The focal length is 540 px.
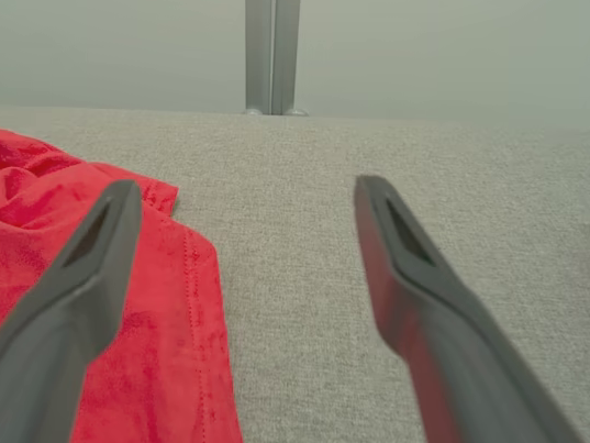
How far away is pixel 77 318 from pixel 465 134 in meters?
0.442

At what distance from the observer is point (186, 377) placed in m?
0.220

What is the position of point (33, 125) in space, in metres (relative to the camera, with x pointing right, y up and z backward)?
(-0.224, 0.080, -0.434)

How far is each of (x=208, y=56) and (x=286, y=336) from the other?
0.573 meters

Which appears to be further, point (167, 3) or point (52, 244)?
point (167, 3)

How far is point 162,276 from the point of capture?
0.818 ft

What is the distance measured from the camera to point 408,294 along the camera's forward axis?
0.277ft

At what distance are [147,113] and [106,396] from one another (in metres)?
0.309

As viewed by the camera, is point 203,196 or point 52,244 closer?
point 52,244

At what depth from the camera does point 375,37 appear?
74.2 cm

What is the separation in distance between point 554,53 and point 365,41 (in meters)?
0.254

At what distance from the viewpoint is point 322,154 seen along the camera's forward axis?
416 millimetres

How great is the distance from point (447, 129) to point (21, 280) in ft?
1.212

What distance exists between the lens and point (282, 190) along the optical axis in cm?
36.6

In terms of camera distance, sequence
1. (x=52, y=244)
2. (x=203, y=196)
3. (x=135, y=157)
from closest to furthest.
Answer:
(x=52, y=244) < (x=203, y=196) < (x=135, y=157)

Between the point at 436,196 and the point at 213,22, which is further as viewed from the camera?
the point at 213,22

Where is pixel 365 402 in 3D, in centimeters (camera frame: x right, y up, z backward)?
(2.9, -7.6, -24.5)

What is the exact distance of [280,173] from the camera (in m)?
0.384

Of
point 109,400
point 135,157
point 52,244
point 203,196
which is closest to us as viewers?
point 109,400

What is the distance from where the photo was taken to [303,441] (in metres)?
0.229

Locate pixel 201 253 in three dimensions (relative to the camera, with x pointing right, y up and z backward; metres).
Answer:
(-0.046, -0.016, -0.268)

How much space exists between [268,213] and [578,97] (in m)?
0.632

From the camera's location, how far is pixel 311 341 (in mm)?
266
